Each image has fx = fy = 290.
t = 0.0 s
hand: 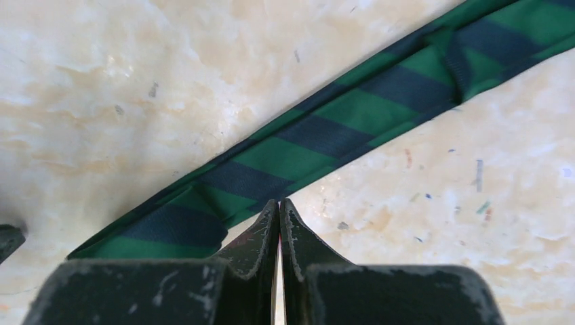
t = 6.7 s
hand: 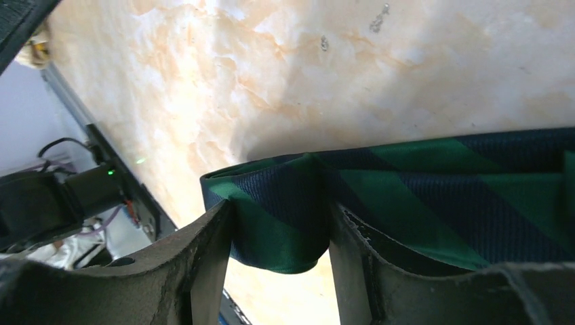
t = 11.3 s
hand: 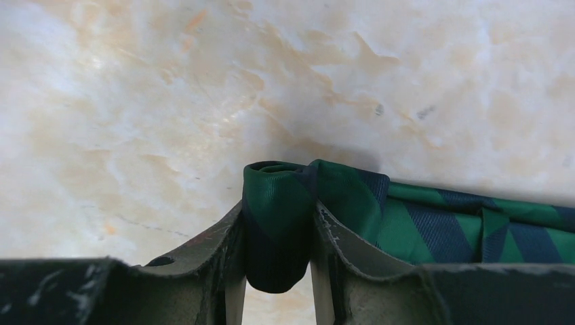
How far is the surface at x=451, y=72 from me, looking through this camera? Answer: 0.154 meters
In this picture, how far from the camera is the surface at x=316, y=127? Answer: 0.160 meters
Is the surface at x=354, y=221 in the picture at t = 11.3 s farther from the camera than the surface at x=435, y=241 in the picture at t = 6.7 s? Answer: Yes
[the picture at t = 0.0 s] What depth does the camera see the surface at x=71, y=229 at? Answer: 0.198 meters
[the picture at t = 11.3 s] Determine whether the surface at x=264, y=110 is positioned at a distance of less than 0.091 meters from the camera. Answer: No
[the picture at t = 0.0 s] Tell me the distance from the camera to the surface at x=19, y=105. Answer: 0.178 meters
